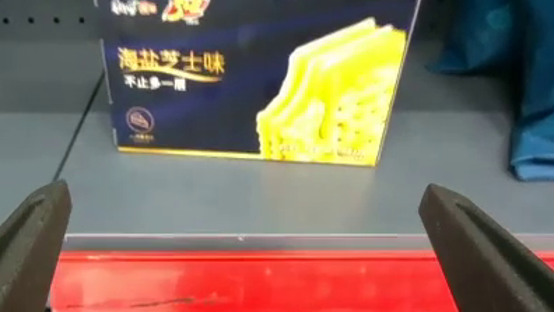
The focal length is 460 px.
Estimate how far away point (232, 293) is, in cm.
24.3
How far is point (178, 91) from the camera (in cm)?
27.1
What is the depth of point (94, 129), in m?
0.327
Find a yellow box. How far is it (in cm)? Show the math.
Pixel: (259, 79)
Edge pixels: (101, 48), (401, 66)
Apparent span = sqrt((401 - 101)^2 + (66 - 48)^2) = 301 px
Actual span: about 17.1 cm
Distance from the camera = focal length * actual span / apparent span = 460 * 17.1 / 301 = 26.1 cm
